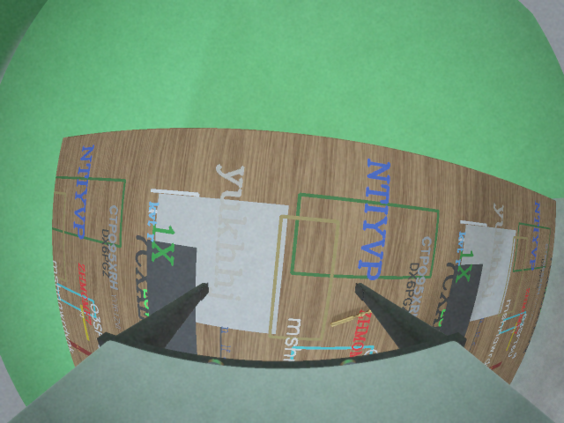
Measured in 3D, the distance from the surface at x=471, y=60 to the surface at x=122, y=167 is eighty-three inches.
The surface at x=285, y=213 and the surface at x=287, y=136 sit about three inches from each other.
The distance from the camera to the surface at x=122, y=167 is eight inches.
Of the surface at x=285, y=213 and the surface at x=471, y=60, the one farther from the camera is the surface at x=471, y=60.
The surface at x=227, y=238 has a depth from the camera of eight inches.
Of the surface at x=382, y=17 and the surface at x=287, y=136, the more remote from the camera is the surface at x=382, y=17.
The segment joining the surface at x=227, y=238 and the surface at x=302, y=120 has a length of thirty-six inches.
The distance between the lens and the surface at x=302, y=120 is thirty-nine inches.
